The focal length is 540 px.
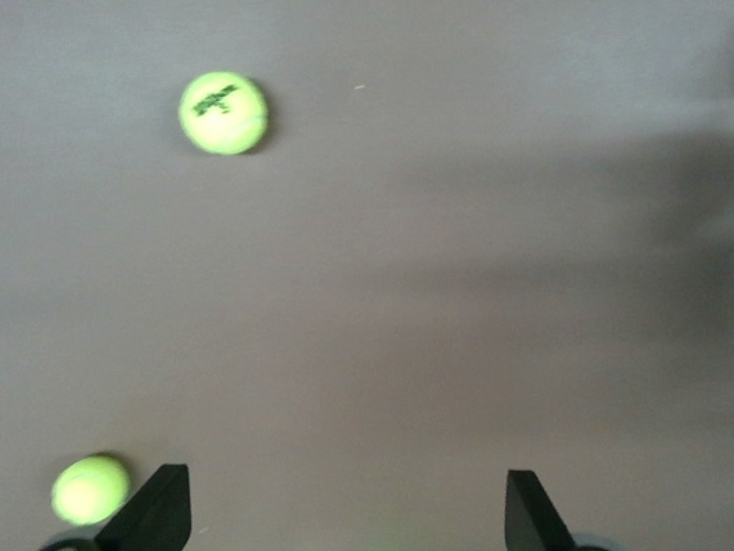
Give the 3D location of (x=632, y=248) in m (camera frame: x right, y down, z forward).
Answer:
(0.282, -0.029, 0.562)

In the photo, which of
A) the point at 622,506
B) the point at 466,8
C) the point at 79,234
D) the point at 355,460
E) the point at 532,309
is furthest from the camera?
the point at 622,506

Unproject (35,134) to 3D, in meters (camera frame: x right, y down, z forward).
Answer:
(-0.303, -0.128, 0.501)

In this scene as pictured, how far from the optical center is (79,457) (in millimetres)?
592

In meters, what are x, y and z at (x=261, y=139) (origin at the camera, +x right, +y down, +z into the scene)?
(-0.099, -0.128, 0.513)

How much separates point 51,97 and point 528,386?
21.96 inches

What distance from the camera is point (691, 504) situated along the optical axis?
25.98 inches

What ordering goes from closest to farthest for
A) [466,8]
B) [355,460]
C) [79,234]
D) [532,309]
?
[466,8], [79,234], [532,309], [355,460]

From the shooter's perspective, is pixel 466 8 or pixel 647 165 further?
pixel 647 165

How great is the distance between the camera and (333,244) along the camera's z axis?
54.4 centimetres

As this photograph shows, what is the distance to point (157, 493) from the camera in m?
0.132

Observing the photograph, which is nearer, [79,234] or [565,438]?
[79,234]

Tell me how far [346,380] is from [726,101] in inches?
18.90

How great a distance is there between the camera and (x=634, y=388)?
1.998ft

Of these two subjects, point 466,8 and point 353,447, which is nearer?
point 466,8

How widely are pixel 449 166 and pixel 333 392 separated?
0.270 m

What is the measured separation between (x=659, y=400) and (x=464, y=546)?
0.977ft

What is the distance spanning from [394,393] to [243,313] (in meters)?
0.186

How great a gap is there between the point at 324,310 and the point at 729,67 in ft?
1.533

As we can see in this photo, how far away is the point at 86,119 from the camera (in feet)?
1.640

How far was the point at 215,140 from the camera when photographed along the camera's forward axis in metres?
0.461

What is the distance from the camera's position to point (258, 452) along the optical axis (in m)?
0.602

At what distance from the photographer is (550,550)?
110 mm
